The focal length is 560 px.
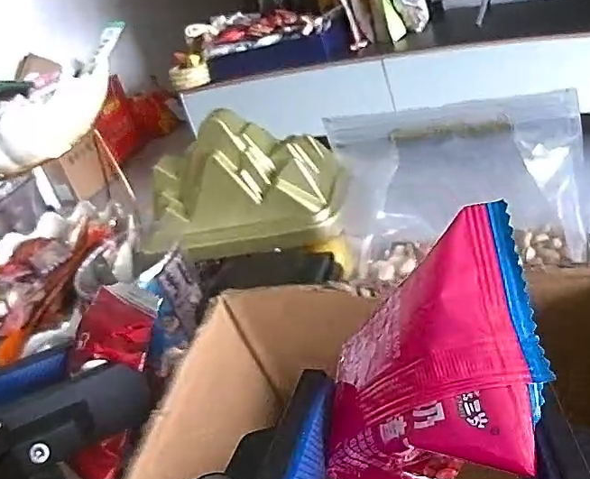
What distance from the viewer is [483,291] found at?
0.10m

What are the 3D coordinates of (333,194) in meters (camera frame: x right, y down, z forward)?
(0.032, -0.038, 0.471)

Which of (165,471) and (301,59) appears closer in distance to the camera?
(165,471)

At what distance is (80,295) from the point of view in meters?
0.41

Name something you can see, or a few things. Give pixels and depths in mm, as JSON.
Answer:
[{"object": "pink snack packet", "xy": [451, 378], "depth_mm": 93}]

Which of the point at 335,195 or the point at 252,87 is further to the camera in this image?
the point at 252,87

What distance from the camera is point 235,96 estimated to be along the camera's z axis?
1.52 metres

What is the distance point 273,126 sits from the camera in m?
1.54

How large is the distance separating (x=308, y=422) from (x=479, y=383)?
3.2 cm

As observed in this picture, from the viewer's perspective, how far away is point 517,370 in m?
0.09

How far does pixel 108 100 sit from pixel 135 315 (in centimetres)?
253.5

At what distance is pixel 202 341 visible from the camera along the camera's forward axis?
0.958 ft

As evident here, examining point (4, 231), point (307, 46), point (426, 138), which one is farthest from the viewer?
point (4, 231)

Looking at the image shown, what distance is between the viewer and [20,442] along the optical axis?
11.6 cm

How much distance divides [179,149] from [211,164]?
6.774 ft

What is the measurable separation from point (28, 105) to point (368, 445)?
472mm

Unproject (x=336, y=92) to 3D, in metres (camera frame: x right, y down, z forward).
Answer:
(0.098, -0.377, 1.398)

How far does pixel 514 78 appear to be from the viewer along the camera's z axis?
1.19m
